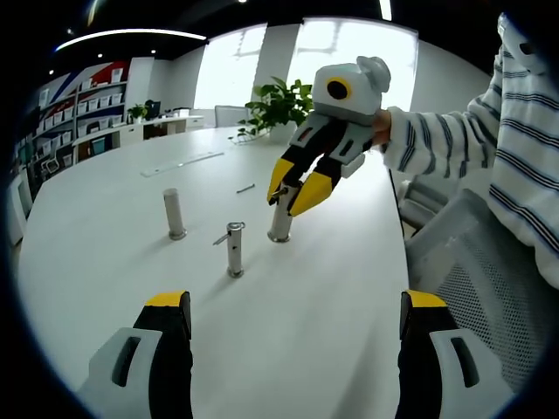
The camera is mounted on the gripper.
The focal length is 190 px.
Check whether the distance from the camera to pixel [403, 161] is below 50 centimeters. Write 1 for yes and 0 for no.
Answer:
1
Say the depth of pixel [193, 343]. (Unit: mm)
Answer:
Approx. 111 millimeters.
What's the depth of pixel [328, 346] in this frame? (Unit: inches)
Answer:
Approx. 5.3 inches.
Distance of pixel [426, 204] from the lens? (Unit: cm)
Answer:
Approx. 131.7 centimeters.
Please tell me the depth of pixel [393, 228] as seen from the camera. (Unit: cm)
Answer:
Approx. 34.2 centimeters.
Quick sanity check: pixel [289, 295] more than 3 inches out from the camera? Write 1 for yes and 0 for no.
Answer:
1
